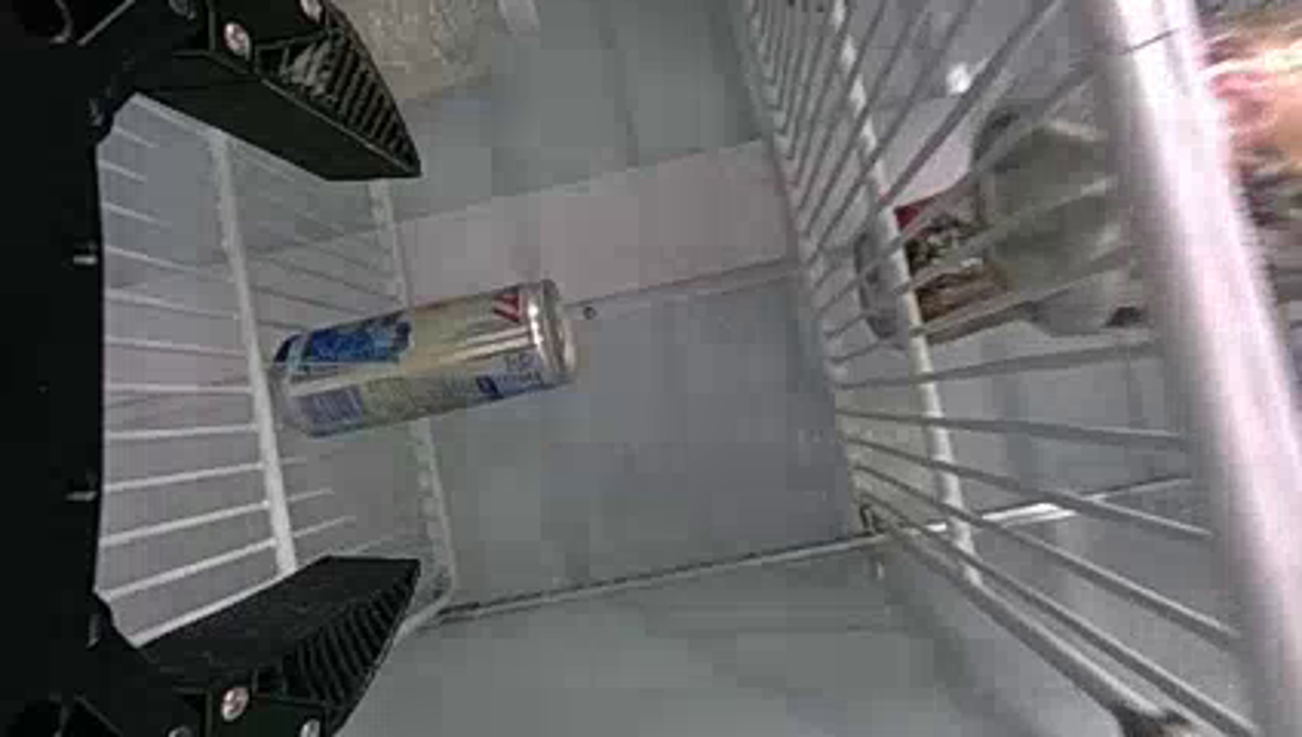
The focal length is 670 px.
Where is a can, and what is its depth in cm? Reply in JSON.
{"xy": [446, 357], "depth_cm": 29.7}
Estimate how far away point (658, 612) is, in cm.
35.9
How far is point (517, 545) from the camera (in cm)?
46.9
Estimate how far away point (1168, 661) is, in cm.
20.3
